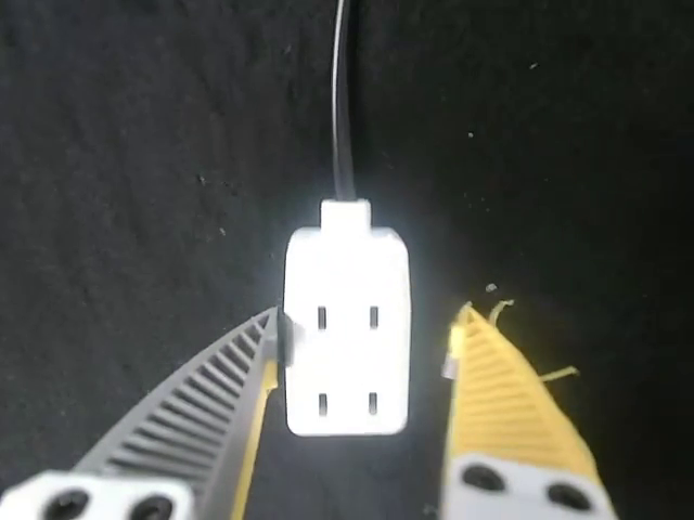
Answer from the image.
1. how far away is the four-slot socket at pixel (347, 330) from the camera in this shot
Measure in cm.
About 11.9 centimetres
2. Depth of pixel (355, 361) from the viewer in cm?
About 12.0 centimetres
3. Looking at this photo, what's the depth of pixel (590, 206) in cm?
About 12.6 centimetres
